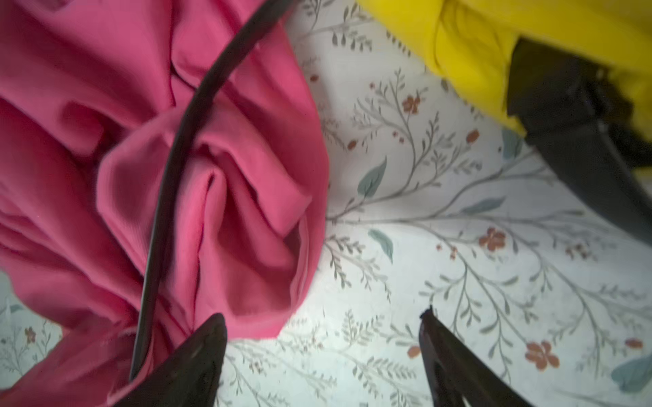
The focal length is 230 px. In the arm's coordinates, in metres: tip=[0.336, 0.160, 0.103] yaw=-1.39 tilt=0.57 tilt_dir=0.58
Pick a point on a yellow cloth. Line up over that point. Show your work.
Yellow cloth: pixel (463, 34)
Where the gripper would land: (352, 274)
Offset right in the picture ≈ 0.074 m
Offset up in the picture ≈ 0.148 m
Picture right, in the arm's axes = (cos(yaw), sin(yaw)) = (cos(-1.39), sin(-1.39)) = (0.180, -0.984)
Picture up, in the arm's axes = (-sin(yaw), cos(yaw)) = (0.984, 0.180)
Move = offset right × picture right + offset up × picture up = 0.074 × (0.180, -0.984) + 0.148 × (0.984, 0.180) = (0.159, -0.046) m
Goal = tip + move = (0.336, 0.160) + (0.159, -0.046) = (0.495, 0.114) m
Length of the move = √(0.159² + (-0.046)²) = 0.166 m
Lined up already (within 0.02 m)? 0.166 ≥ 0.02, so no
